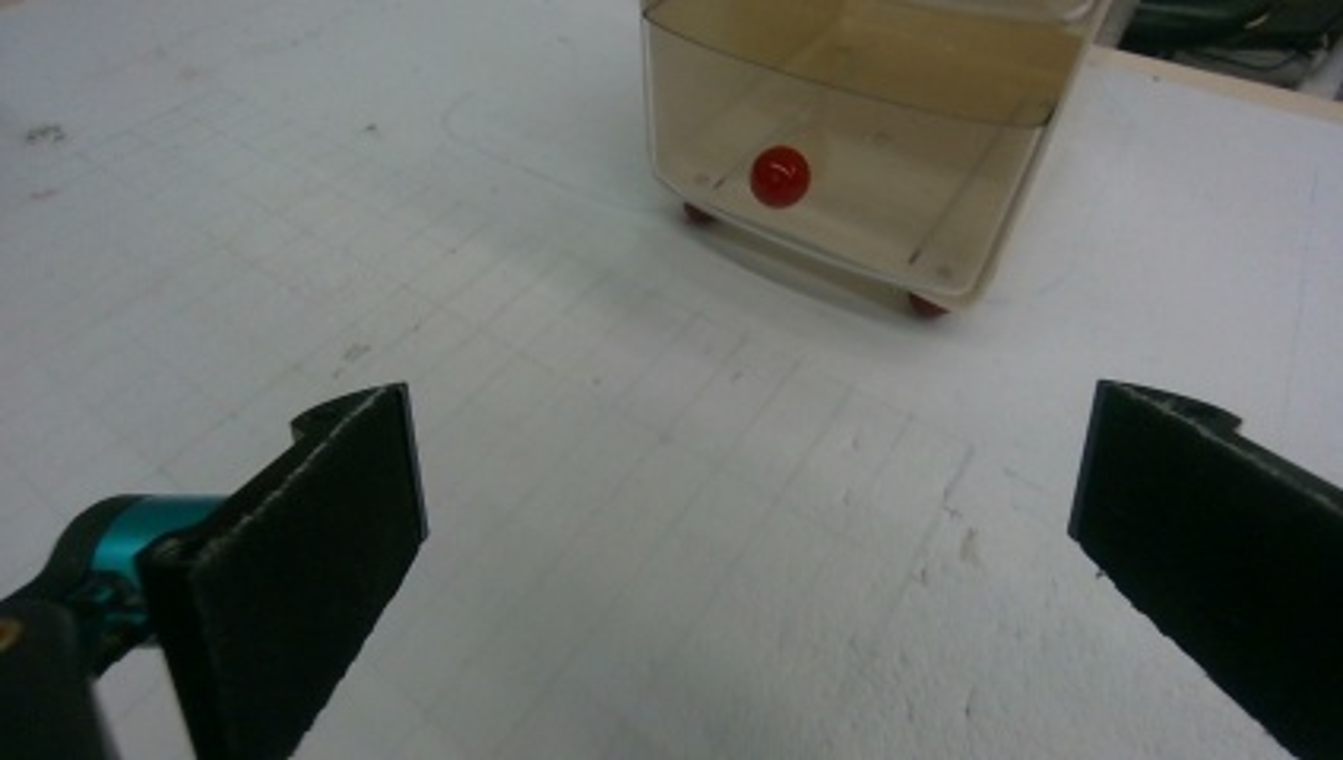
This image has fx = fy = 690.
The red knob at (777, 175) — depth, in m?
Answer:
That's 0.193 m.
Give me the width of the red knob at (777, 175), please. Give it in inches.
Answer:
Looks like 0.6 in.
